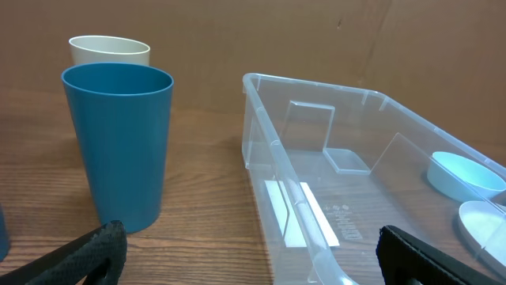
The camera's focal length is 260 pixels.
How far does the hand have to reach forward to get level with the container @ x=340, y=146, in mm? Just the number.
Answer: 381
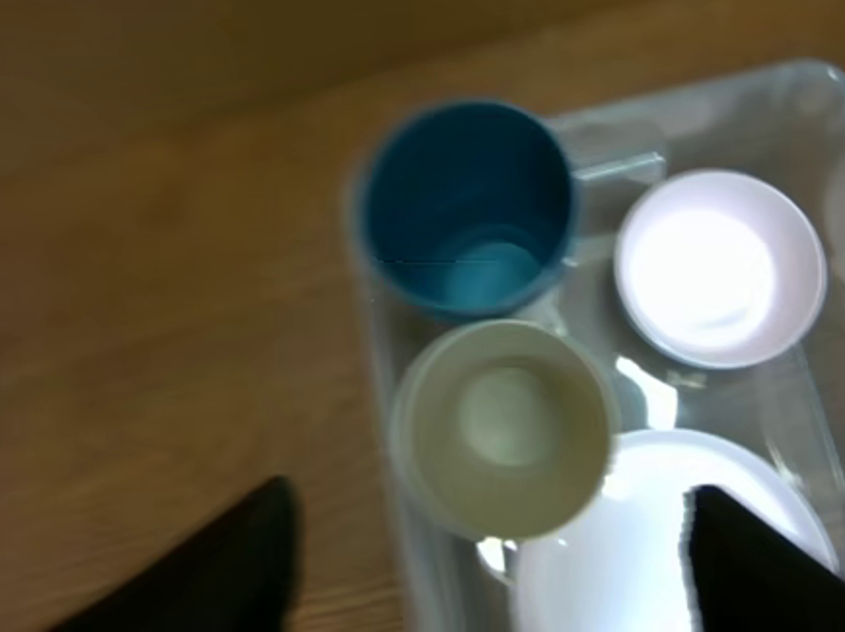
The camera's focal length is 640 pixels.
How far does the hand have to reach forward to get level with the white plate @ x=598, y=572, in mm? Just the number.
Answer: 196
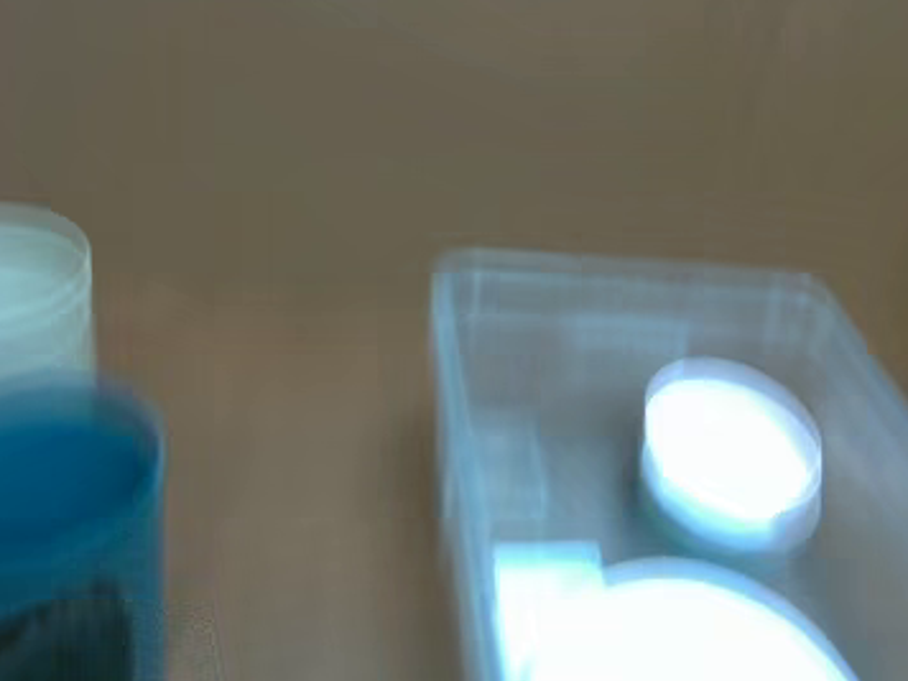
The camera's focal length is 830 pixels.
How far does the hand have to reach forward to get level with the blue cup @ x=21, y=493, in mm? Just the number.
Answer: 204
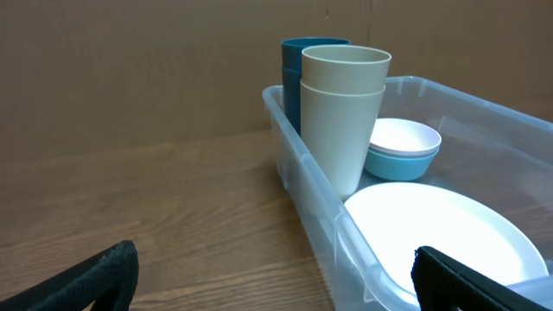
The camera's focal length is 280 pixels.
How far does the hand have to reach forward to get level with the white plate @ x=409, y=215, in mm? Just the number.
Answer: 198
